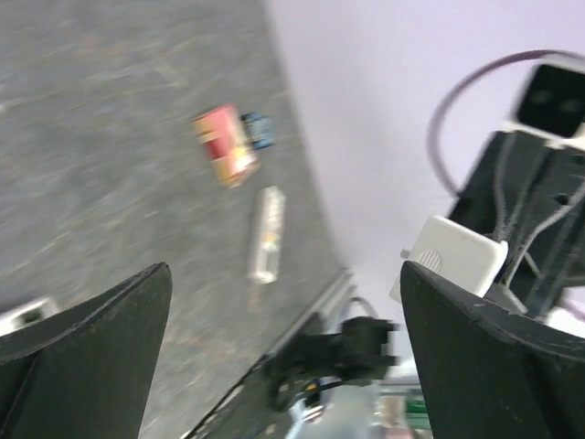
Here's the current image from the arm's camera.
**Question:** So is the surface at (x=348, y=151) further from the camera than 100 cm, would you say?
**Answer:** no

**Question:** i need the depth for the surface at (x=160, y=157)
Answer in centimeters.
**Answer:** It's about 44.3 cm away.

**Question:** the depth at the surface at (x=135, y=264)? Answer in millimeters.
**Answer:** 384 mm, roughly.

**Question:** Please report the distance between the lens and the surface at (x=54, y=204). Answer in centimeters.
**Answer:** 32.4 cm or so.

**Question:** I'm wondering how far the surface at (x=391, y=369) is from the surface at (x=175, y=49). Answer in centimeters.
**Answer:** Somewhere around 50.6 cm.

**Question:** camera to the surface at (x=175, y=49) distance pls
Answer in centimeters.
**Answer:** It's 50.5 cm away.

